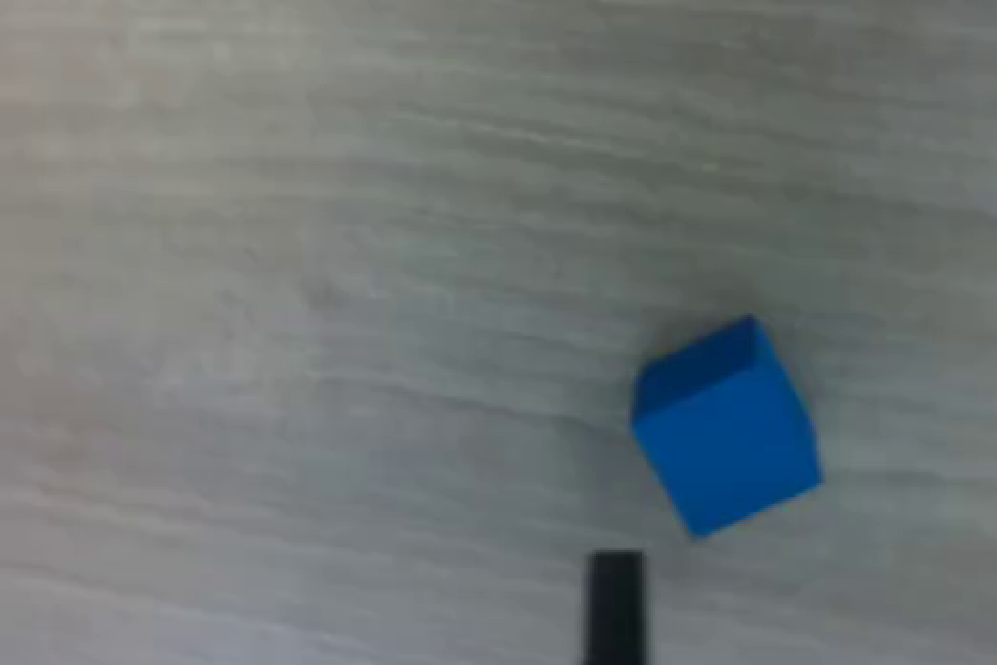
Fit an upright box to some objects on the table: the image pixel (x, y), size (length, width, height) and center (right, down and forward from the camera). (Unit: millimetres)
blue cube: [719, 419]; [27, 26, 26]; [42, 15, 214] mm

